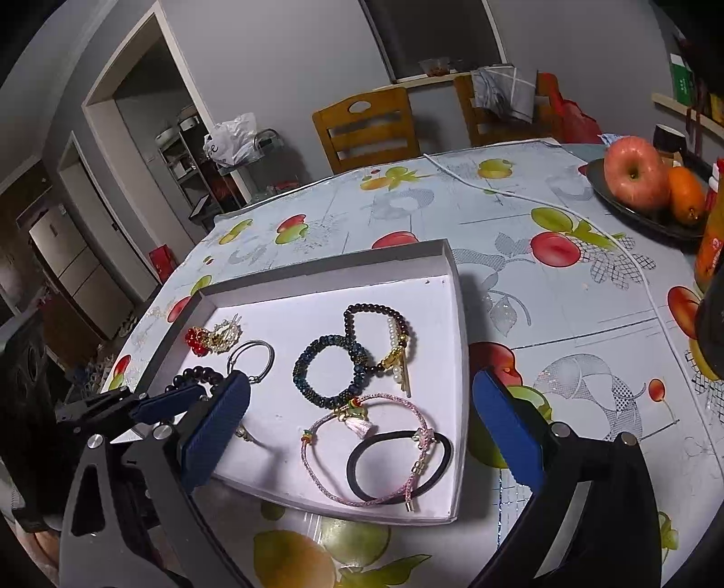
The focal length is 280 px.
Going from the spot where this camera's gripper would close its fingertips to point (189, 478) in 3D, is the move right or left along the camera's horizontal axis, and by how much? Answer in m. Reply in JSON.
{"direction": "left", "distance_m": 0.049}

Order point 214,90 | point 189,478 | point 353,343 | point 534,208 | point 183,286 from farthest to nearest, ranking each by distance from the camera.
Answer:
point 214,90 > point 183,286 > point 534,208 > point 353,343 > point 189,478

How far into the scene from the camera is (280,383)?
0.675ft

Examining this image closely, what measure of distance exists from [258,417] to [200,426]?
0.131 meters

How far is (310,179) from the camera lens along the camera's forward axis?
131.5 cm

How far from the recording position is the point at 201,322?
0.998 feet

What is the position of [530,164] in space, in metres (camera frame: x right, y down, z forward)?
(0.270, -0.208, 0.340)

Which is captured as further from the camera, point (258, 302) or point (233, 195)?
point (233, 195)

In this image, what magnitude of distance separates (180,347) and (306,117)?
1.187 metres

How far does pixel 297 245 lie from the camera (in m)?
0.373

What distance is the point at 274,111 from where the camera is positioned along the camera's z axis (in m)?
1.057

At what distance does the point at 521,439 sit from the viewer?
0.068 metres

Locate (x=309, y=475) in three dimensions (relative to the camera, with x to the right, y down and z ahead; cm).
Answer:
(-3.1, 11.0, 14.5)

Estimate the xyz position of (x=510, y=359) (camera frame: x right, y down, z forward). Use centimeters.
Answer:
(9.9, 4.1, 15.9)

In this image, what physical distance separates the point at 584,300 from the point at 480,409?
0.475 ft

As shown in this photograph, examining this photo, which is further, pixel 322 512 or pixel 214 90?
pixel 214 90

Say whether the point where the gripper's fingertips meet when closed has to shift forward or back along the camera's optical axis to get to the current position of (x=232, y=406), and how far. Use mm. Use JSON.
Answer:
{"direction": "back", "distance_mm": 37}

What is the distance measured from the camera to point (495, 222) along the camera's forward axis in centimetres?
26.7

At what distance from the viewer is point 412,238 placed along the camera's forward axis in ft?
0.965

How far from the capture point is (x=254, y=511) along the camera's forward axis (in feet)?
0.436

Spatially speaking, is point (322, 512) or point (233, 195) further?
point (233, 195)

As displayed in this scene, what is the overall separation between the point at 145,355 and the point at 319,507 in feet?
1.161

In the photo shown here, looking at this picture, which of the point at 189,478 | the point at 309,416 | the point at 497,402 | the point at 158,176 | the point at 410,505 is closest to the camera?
the point at 189,478

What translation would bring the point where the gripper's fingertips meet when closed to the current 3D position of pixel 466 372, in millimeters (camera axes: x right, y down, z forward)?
(54, 2, 1)

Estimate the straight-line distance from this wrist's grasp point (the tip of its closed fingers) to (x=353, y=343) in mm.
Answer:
77

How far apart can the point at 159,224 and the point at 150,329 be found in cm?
213.4

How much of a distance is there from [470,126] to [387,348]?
1.028 meters
